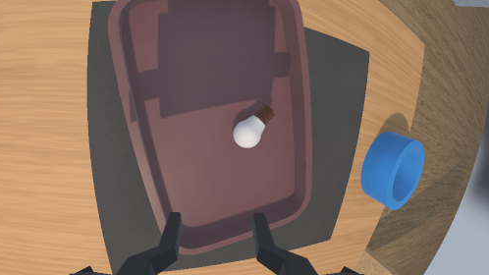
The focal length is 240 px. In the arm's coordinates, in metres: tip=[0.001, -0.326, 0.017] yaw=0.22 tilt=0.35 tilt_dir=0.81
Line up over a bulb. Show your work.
Bulb: at (252, 127)
Where the gripper would land: (184, 160)
Offset right in the image ≈ 0.052 m
Offset up in the image ≈ 0.030 m
Image right, in the arm's axes = (cos(yaw), sin(yaw)) = (cos(0.22), sin(0.22)) = (0.976, 0.218)
Image up, in the arm's axes = (-sin(yaw), cos(yaw)) = (-0.218, 0.976)
Move = offset right * image right + offset up * image up = 0.052 * (0.976, 0.218) + 0.030 * (-0.218, 0.976) = (0.044, 0.041) m
Goal = tip + move = (0.001, -0.326) + (0.044, 0.041) = (0.045, -0.285) m
Length of the move = sqrt(0.044^2 + 0.041^2) = 0.060 m
Lined up before moving (within 0.02 m)? 0.060 >= 0.02, so no
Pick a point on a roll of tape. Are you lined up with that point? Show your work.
Roll of tape: at (386, 167)
Where the gripper would land: (184, 160)
Offset right in the image ≈ 0.235 m
Offset up in the image ≈ -0.017 m
Image right, in the arm's axes = (cos(yaw), sin(yaw)) = (cos(0.22), sin(0.22)) = (0.976, 0.218)
Image up, in the arm's axes = (-sin(yaw), cos(yaw)) = (-0.218, 0.976)
Move = offset right * image right + offset up * image up = 0.235 * (0.976, 0.218) + (-0.017) * (-0.218, 0.976) = (0.233, 0.035) m
Goal = tip + move = (0.001, -0.326) + (0.233, 0.035) = (0.234, -0.291) m
Length of the move = sqrt(0.233^2 + 0.035^2) = 0.236 m
Lined up (within 0.02 m)? 0.236 >= 0.02, so no
